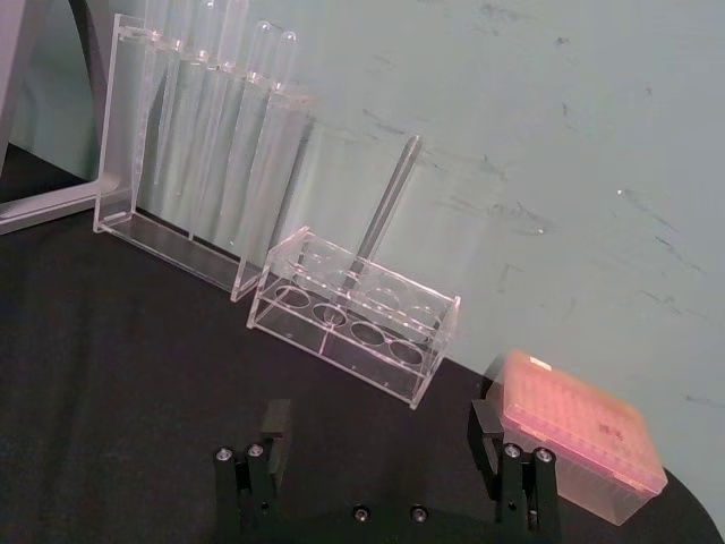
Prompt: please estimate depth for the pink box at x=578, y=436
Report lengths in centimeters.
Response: 32 cm

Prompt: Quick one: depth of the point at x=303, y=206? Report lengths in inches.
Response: 17 in

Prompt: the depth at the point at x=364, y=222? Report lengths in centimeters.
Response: 41 cm

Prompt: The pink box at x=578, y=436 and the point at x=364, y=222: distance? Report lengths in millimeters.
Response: 244 mm

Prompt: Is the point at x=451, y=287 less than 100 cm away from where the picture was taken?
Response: yep

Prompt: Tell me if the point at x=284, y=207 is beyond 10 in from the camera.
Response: yep

